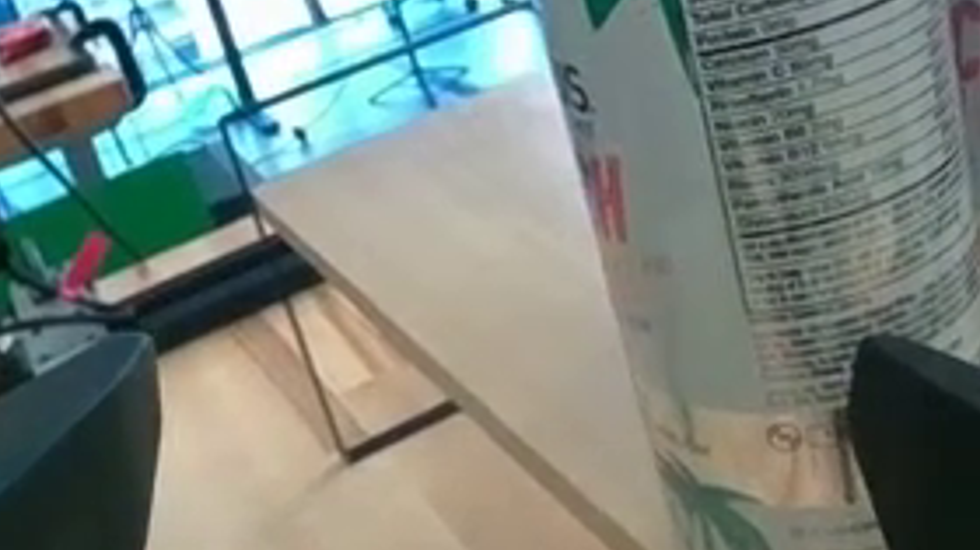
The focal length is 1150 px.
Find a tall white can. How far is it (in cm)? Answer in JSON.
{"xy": [785, 106], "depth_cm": 14.6}
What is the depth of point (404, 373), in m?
0.620
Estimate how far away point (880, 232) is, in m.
0.153
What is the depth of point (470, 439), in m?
0.540
